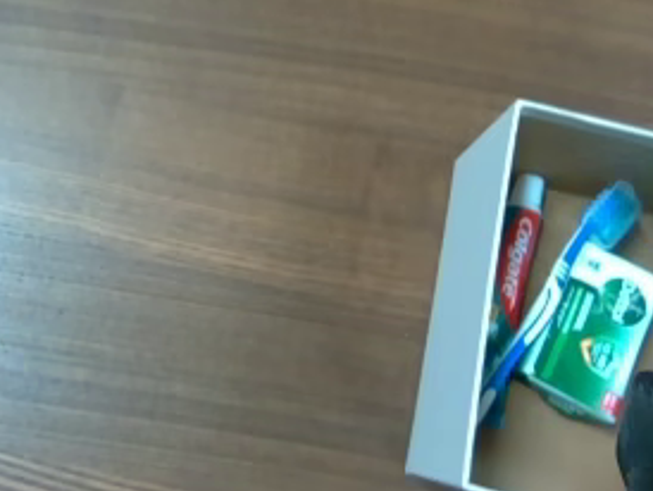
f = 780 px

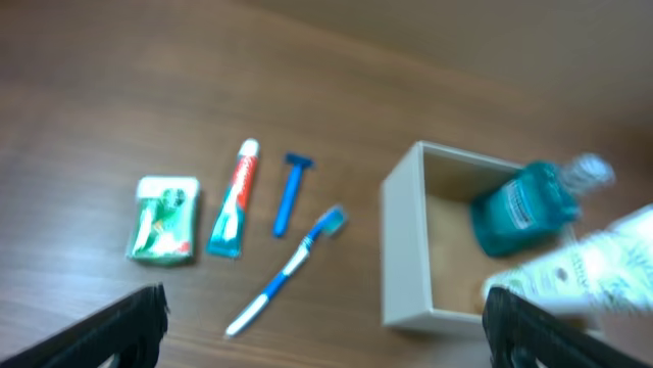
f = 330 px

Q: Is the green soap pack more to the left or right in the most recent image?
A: left
